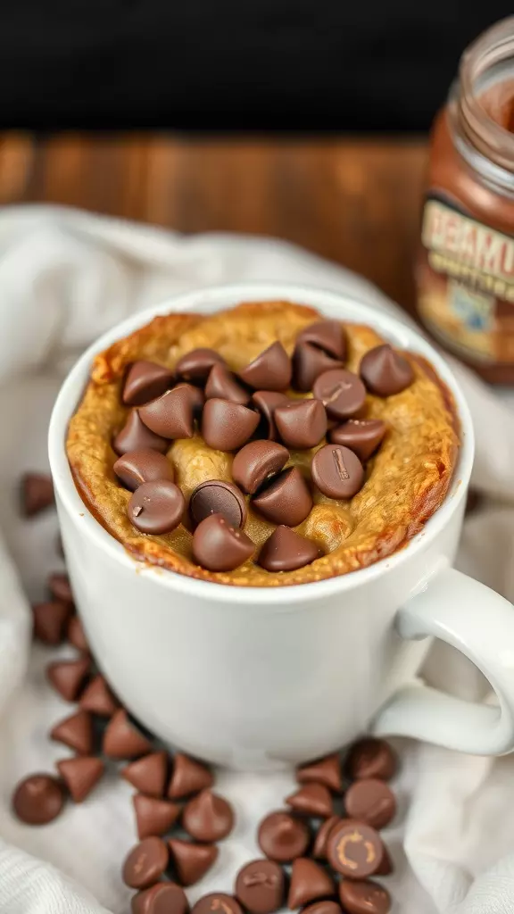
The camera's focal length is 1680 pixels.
- breadth of the baked golden crust at (193, 461): 8 centimetres.
- the chocolate chip at (220, 544) width estimate: 1 centimetre.
- the brown chocolate at (285, 498) width across: 1 centimetre.
- the scattered chocolate chip at (354, 849) z-depth: 35 centimetres.
